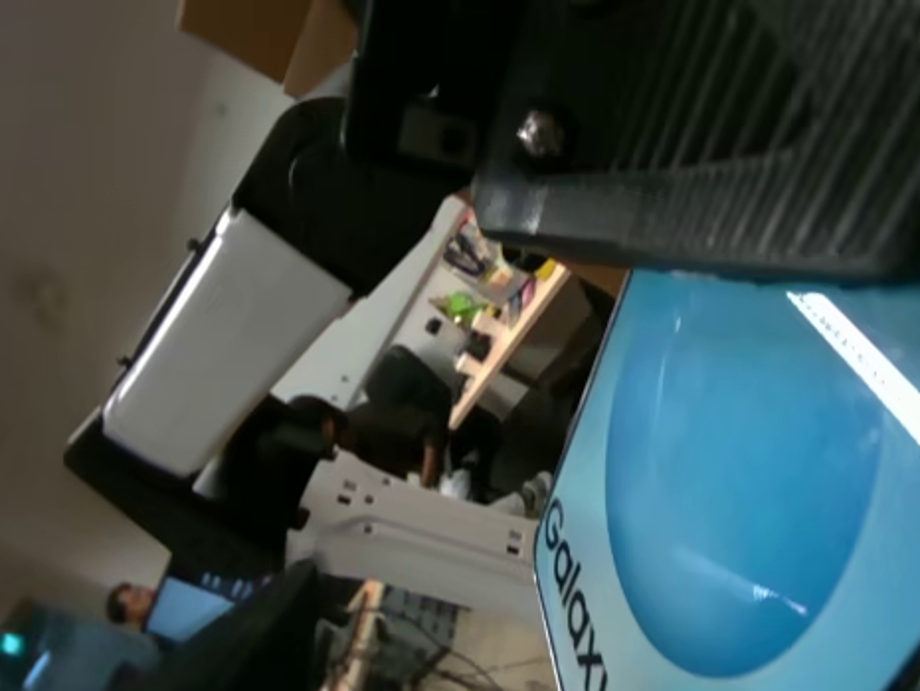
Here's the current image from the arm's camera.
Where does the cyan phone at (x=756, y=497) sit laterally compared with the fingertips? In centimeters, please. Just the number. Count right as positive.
2.2
